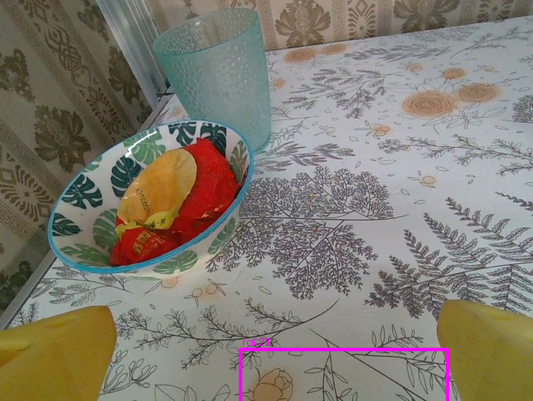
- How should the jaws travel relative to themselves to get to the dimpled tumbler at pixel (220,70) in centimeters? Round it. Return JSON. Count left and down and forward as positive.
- {"left_cm": 3, "down_cm": -6, "forward_cm": 16}
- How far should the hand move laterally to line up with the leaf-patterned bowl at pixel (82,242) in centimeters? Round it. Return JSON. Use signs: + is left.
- {"left_cm": 11}
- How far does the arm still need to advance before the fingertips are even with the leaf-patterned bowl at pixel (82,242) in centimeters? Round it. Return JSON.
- {"result_cm": 9}
